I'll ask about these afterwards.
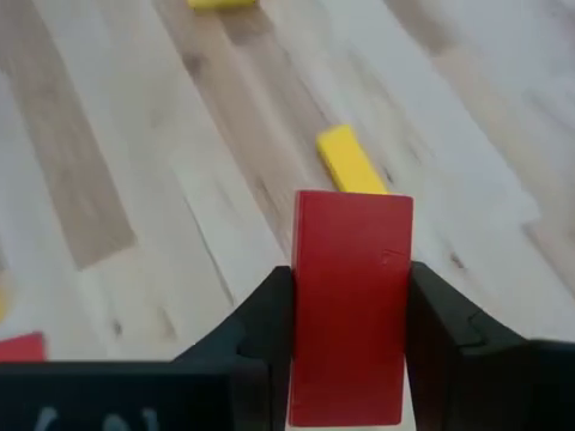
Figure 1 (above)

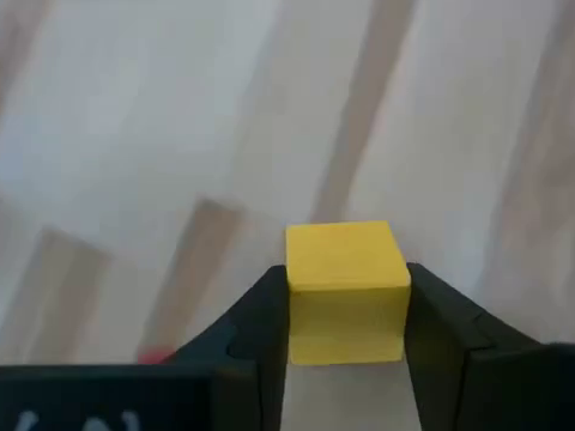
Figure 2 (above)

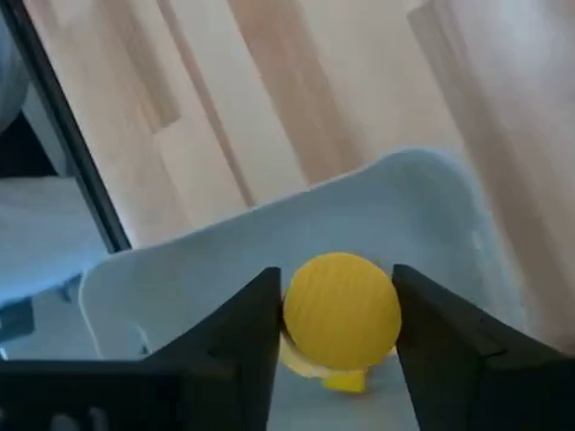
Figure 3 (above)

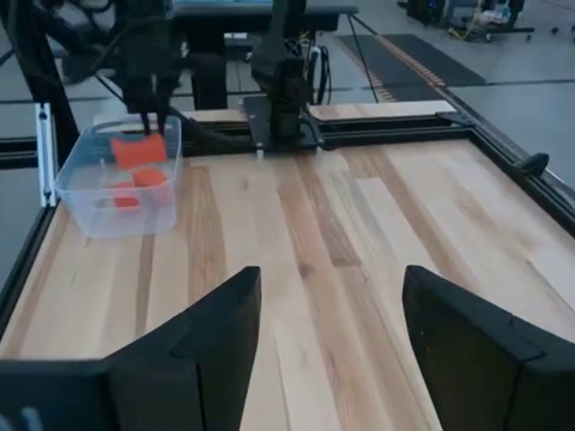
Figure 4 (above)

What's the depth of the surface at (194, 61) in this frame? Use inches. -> approx. 18.8 in
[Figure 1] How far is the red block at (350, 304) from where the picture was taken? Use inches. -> approx. 3.6 in
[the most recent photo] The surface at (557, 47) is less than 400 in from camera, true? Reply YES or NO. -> YES
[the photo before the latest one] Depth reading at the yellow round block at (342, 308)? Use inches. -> approx. 3.5 in
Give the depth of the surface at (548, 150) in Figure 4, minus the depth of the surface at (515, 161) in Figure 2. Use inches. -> 104.8 in
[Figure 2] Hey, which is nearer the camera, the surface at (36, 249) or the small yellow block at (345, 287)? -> the small yellow block at (345, 287)
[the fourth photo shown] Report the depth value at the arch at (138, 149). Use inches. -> approx. 25.0 in
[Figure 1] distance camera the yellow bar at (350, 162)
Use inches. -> approx. 10.7 in
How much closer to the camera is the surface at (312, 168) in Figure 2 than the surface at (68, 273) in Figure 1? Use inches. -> 6.2 in
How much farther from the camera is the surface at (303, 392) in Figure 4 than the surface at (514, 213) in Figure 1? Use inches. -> 3.9 in
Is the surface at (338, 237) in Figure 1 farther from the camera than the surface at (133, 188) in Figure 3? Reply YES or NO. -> NO
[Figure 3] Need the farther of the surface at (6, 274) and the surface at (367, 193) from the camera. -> the surface at (6, 274)
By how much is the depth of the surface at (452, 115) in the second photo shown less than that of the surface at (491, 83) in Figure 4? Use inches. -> 144.8 in
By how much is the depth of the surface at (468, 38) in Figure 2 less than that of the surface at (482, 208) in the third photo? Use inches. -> 3.4 in
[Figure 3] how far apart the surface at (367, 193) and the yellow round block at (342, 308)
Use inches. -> approx. 5.8 in
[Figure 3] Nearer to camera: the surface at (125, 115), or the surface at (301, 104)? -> the surface at (301, 104)
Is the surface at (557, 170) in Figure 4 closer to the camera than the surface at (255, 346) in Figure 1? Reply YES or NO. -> NO
